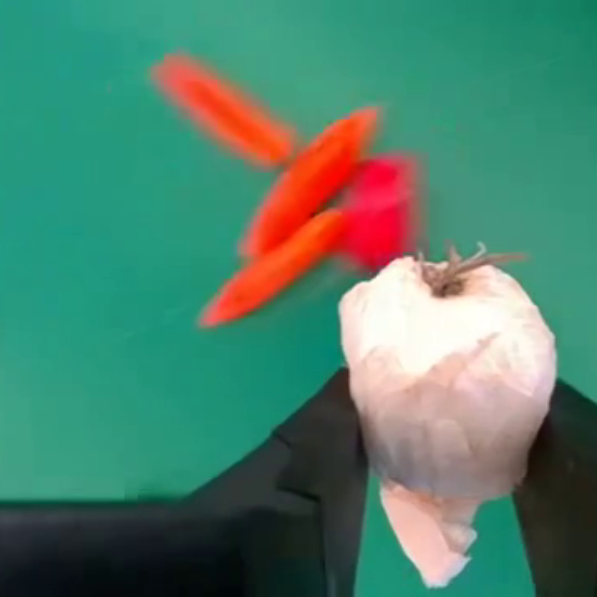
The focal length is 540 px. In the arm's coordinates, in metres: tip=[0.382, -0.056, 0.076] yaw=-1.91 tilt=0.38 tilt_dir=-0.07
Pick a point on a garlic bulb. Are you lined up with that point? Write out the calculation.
Garlic bulb: at (445, 330)
Where the gripper would land: (425, 387)
Error right in the picture ≈ 0.004 m
Error up in the picture ≈ 0.013 m
Picture right, in the arm's axes = (cos(yaw), sin(yaw)) = (cos(-1.91), sin(-1.91)) = (-0.333, -0.943)
Picture up, in the arm's axes = (-sin(yaw), cos(yaw)) = (0.943, -0.333)
Move = error right × picture right + error up × picture up = 0.004 × (-0.333, -0.943) + 0.013 × (0.943, -0.333) = (0.011, -0.008) m
New position = tip + move = (0.382, -0.056) + (0.011, -0.008) = (0.393, -0.064) m
Distance to move = √(0.011² + (-0.008)²) = 0.014 m
Lined up (within 0.02 m)? 0.014 < 0.02, so yes
